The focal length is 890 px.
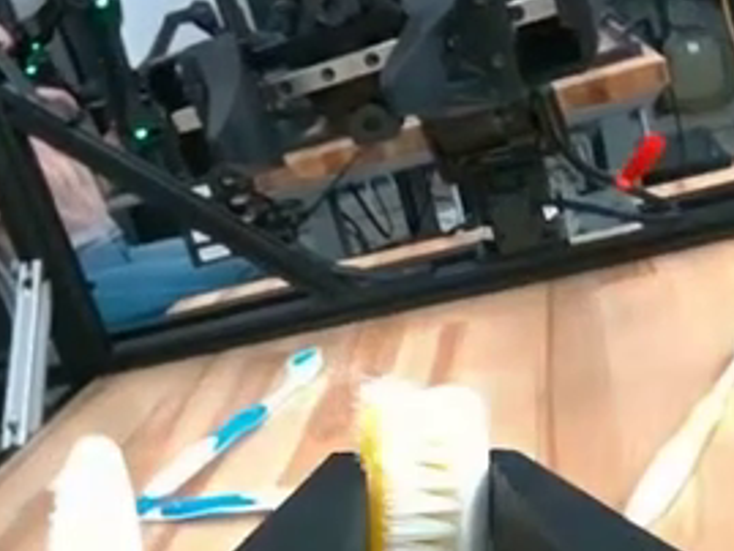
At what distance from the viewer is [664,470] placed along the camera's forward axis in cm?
35.4

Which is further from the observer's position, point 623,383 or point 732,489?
point 623,383

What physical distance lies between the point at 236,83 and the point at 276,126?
0.030 metres

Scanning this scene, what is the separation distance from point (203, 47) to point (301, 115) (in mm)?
49

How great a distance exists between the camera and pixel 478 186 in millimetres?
629

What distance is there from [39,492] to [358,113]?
1.034ft

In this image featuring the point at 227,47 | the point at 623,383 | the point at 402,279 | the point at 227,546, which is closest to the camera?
the point at 227,47

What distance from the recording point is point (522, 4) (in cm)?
34.9

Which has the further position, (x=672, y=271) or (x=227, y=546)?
(x=672, y=271)

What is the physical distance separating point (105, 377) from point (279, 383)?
7.98 inches

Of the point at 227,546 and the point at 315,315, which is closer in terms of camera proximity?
the point at 227,546

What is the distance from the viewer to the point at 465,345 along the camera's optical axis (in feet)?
1.839

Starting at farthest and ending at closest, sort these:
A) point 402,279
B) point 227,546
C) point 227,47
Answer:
point 402,279 > point 227,546 > point 227,47

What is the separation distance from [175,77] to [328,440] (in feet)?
0.689

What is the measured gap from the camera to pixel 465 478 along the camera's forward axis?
0.102 m

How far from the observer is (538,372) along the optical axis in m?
0.491

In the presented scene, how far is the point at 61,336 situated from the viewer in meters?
0.708

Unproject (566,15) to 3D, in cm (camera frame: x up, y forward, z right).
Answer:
(9.9, 35.0, 7.6)

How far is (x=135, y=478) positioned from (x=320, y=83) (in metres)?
0.265

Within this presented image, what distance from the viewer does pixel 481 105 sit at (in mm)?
344

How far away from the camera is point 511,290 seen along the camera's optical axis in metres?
0.632

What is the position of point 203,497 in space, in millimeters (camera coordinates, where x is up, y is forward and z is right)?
(-114, 445, -84)

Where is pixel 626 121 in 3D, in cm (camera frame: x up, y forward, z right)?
(26.4, 156.7, 44.8)
